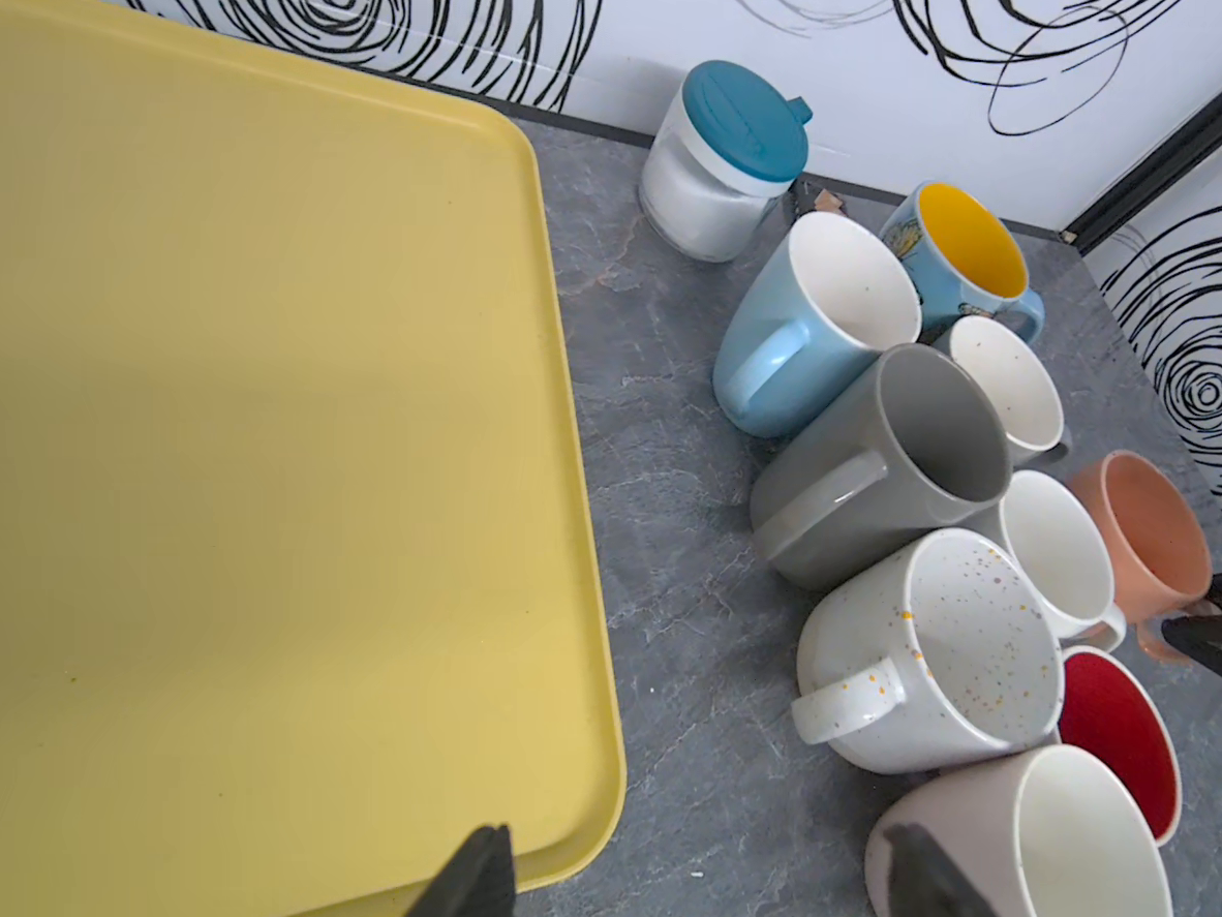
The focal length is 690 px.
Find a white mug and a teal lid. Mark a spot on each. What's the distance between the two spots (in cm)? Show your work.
White mug: at (1077, 881), depth ≈ 28.4 cm
Teal lid: at (746, 119), depth ≈ 40.9 cm
Difference across the image ≈ 37.2 cm
Depth difference = 40.9 − 28.4 = 12.5 cm
Straight-line distance = √(difference across the image² + depth difference²) = √(37.2² + 12.5²) = 39.2 cm
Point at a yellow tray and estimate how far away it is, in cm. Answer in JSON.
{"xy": [161, 618], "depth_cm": 24.0}
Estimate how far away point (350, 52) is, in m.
0.419
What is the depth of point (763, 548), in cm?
31.9
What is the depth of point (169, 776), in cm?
22.3
